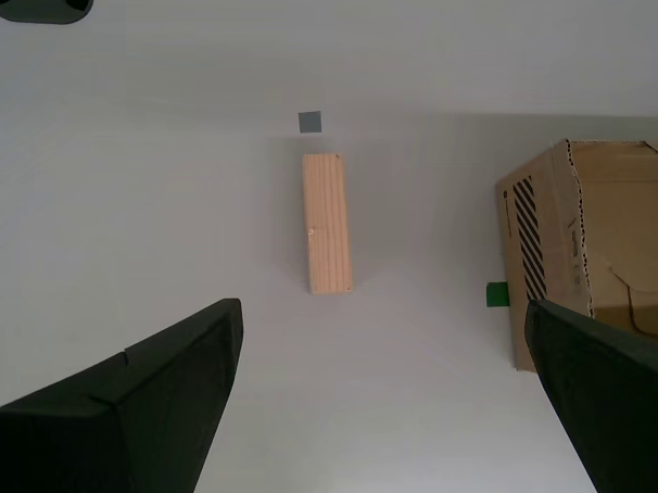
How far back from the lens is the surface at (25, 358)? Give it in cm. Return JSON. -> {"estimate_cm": 39.6}
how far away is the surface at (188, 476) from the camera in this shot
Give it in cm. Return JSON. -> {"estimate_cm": 7.9}
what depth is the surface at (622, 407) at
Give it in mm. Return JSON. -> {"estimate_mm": 72}
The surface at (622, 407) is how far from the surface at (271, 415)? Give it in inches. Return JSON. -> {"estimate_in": 14.4}
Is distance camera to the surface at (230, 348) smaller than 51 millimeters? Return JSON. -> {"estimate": false}
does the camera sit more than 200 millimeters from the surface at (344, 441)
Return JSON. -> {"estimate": true}
